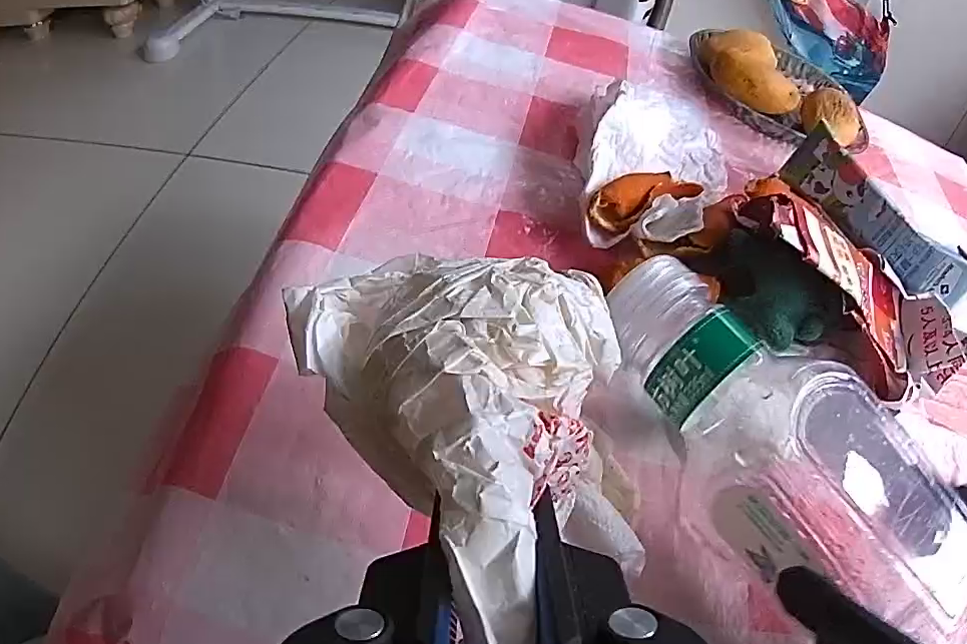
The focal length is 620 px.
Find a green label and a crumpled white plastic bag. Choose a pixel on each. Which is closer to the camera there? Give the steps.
Green label: at (688, 350), depth ≈ 17.9 cm
Crumpled white plastic bag: at (478, 380), depth ≈ 10.9 cm
Comparison: 10.9 < 17.9
Closer: crumpled white plastic bag
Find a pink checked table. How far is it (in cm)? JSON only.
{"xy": [468, 99], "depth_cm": 32.3}
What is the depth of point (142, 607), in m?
0.14
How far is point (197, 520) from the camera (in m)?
0.16
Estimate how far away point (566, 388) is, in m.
0.12
